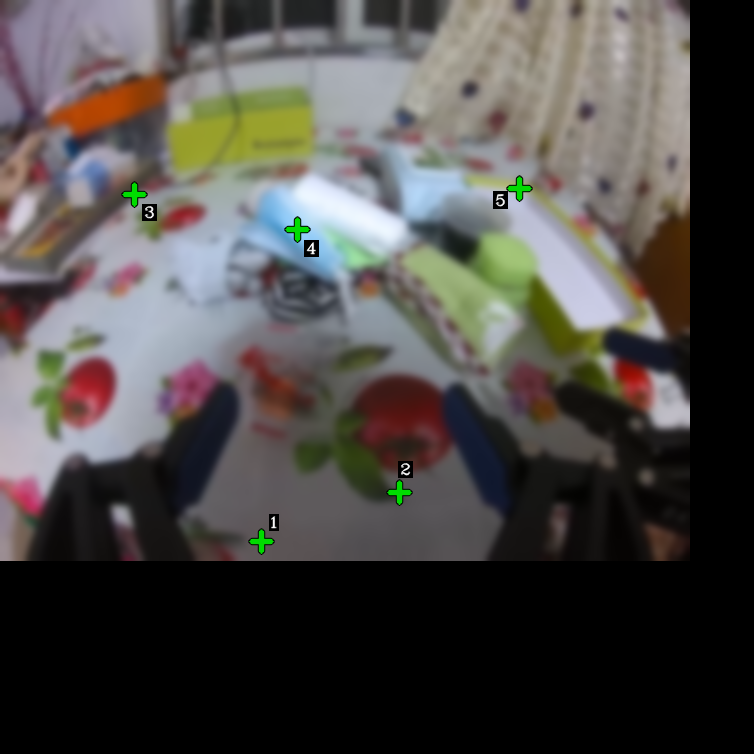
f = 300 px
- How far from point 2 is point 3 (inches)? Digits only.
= 22.2
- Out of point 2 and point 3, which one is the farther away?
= point 3
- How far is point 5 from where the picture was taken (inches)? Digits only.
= 16.0
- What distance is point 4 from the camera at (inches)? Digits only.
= 8.4
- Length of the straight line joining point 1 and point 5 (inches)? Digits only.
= 20.4
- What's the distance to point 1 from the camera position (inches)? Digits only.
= 4.3
